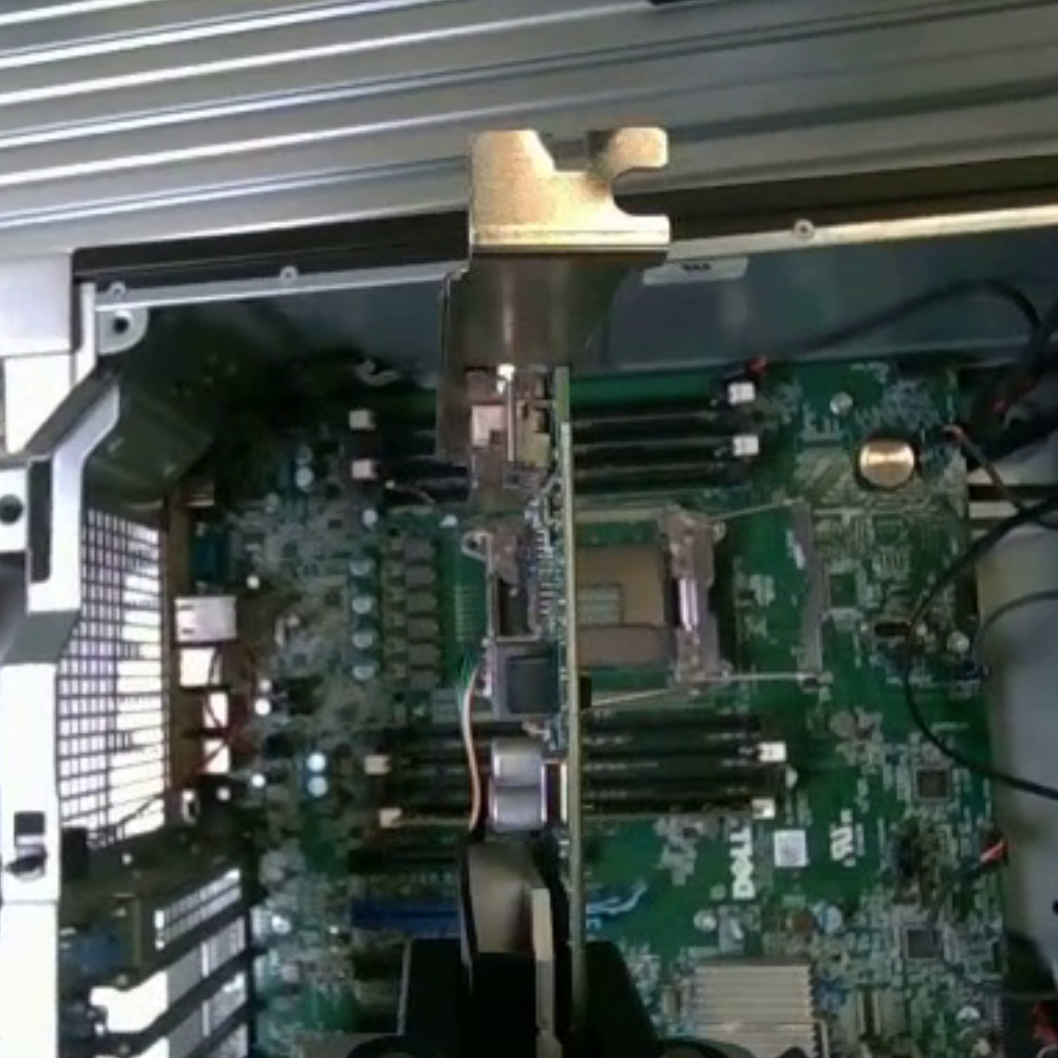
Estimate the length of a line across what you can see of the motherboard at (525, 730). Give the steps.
Actual size ≈ 30.2 cm
Edge pixels: (190, 730), (984, 730)
Apparent size = 984 - 190 = 794 px
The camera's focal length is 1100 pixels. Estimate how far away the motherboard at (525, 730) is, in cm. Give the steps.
Distance = focal length · actual size / apparent size = 1100 · 30.2 / 794 = 41.8 cm
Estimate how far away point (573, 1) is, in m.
0.477
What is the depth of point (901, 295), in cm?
33.7
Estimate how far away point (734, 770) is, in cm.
41.1
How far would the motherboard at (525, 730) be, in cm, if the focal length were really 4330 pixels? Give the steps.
Distance = focal length · actual size / apparent size = 4330 · 30.2 / 794 = 164.7 cm
